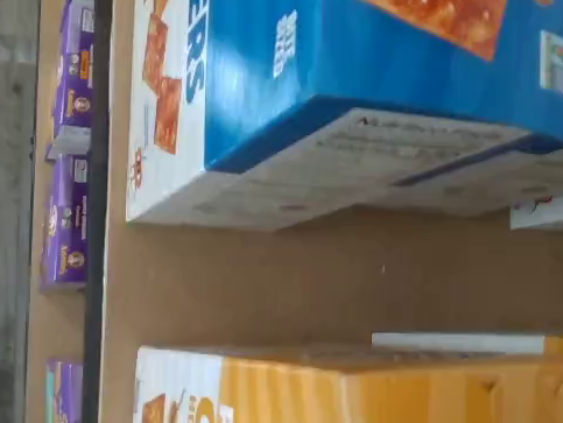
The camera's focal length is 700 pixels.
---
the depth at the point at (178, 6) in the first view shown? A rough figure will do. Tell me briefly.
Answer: I'd say 10 inches.
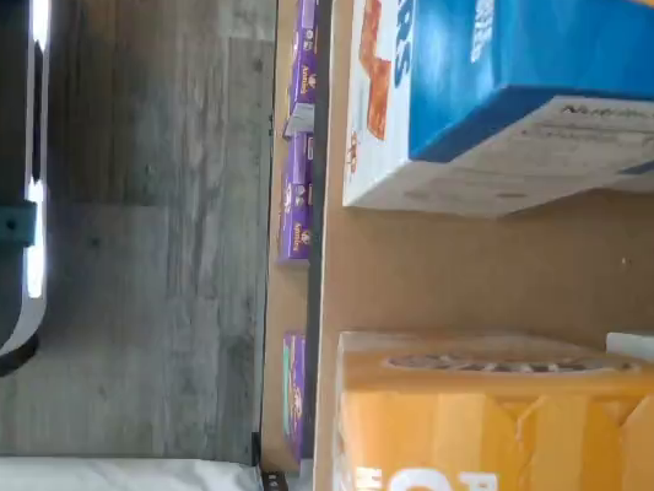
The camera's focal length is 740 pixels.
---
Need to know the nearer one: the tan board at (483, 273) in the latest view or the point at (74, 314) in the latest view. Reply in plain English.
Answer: The tan board at (483, 273) in the latest view, by the look of it.
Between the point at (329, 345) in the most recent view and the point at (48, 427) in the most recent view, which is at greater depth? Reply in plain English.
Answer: The point at (48, 427) in the most recent view, by depth.
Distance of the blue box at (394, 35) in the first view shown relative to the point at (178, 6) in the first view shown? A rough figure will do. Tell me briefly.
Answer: It comes to 5 inches.
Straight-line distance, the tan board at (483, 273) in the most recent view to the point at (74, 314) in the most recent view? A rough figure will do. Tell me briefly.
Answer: Approximately 31 inches.
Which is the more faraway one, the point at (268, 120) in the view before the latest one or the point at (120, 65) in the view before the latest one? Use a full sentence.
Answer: The point at (120, 65) in the view before the latest one is the more distant one.
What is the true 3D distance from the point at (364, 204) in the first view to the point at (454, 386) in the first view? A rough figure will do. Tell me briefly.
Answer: About 10 inches.
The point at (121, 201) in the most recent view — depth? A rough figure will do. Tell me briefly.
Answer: It's roughly 41 inches from the lens.
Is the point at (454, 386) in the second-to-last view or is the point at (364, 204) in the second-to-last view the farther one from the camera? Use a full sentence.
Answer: The point at (364, 204) in the second-to-last view, it's more distant.
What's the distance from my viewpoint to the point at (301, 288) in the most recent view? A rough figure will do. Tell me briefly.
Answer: Close to 39 inches.
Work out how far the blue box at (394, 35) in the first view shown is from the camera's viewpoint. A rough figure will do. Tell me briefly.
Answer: Maybe 6 inches.
